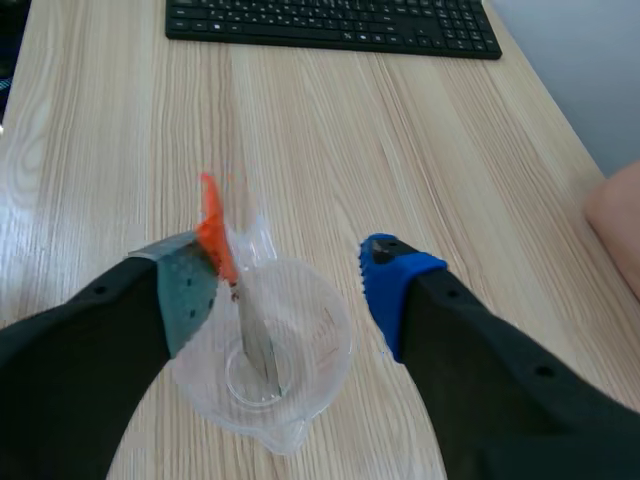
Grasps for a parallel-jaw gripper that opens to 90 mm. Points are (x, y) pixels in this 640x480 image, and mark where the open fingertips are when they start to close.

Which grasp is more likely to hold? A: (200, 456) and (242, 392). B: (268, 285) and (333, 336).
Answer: A

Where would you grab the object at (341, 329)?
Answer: [[301, 359], [358, 371]]

